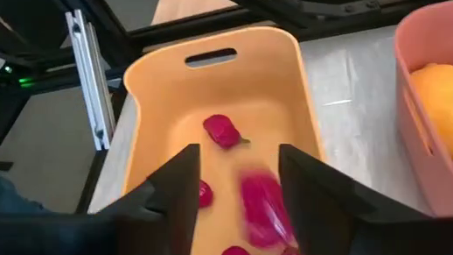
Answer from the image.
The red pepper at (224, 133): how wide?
Roughly 2.1 cm.
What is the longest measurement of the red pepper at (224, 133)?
Maybe 3.4 cm.
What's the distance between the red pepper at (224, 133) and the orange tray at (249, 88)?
Best guess: 4.8 cm.
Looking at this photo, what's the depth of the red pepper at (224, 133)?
24.7 cm, roughly.
